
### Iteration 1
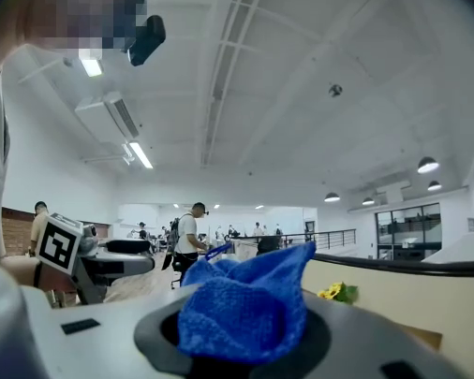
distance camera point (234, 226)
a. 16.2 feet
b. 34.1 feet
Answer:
a.
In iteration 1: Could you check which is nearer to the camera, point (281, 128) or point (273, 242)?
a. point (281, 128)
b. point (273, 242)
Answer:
b.

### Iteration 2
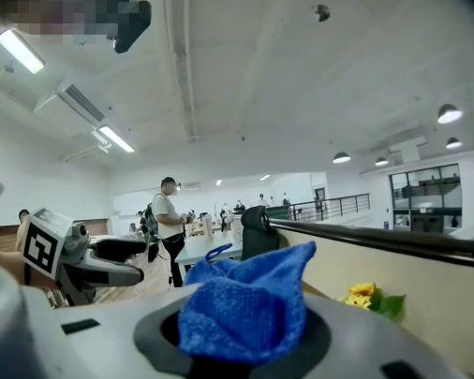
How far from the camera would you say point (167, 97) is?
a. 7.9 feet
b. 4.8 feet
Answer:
a.
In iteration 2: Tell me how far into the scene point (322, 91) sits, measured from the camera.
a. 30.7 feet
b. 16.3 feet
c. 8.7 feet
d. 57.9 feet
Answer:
c.

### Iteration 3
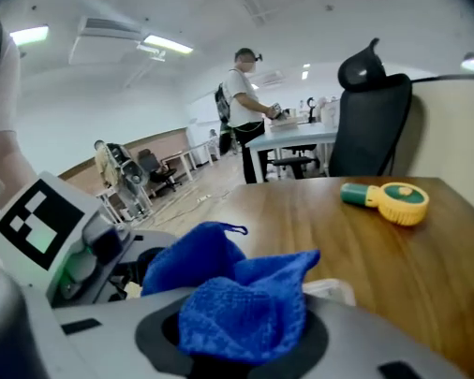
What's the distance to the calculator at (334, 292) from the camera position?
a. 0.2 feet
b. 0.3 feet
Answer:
b.
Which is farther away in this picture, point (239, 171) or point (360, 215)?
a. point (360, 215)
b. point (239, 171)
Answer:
b.
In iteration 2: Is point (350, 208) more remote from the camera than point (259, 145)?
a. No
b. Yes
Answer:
b.
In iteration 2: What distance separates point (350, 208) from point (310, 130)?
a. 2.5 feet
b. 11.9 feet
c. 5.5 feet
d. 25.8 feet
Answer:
b.
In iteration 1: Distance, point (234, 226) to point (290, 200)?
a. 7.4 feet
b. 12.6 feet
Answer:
a.
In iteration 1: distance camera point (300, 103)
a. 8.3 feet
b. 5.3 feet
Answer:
a.
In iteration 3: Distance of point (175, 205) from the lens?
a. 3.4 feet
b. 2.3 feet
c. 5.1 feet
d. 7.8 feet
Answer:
d.
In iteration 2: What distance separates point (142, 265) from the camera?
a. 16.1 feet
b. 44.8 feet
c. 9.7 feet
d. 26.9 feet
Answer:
c.
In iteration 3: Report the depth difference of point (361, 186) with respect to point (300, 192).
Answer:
-0.3 feet.
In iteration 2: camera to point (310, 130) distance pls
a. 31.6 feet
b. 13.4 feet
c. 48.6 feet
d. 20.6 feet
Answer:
b.
